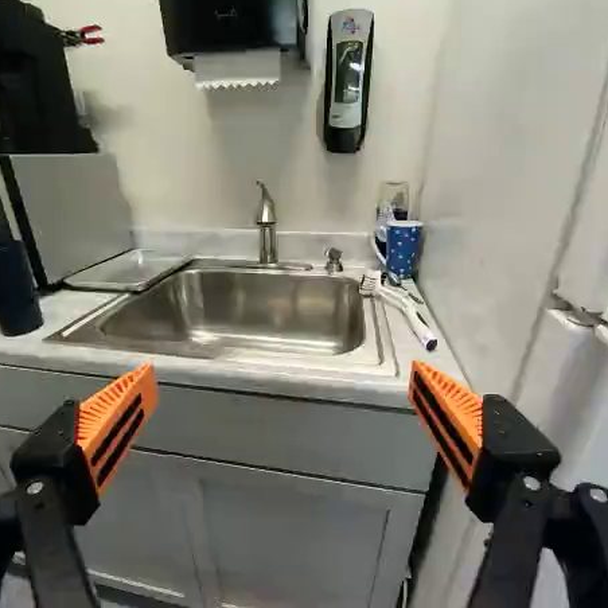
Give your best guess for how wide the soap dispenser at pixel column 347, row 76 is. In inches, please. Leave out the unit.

4.1

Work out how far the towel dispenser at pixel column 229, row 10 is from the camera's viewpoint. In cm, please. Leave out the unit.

64.1

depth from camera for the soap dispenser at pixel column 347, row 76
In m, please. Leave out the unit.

0.748

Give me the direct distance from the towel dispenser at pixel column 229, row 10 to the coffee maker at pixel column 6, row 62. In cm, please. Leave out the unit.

51.9

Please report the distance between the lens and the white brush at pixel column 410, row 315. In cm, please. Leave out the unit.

60.6

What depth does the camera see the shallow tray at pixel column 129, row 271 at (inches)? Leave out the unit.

38.1

